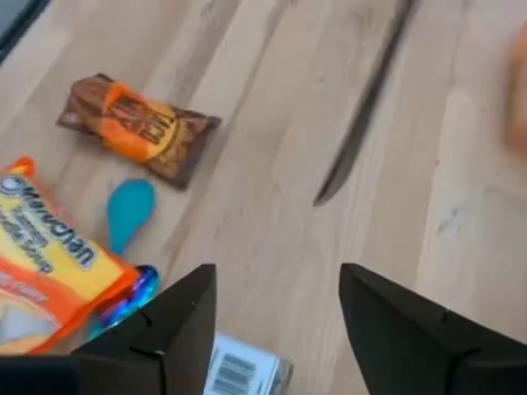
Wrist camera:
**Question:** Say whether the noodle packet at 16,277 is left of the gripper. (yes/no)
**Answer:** Yes.

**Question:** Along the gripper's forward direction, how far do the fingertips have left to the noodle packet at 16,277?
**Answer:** 12.5 centimetres.

